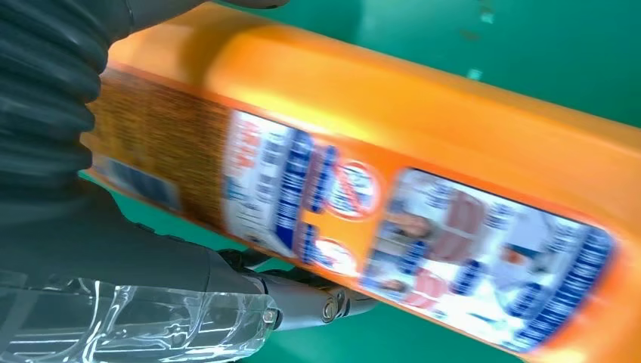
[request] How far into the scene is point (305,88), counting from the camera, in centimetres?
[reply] 9.1 cm
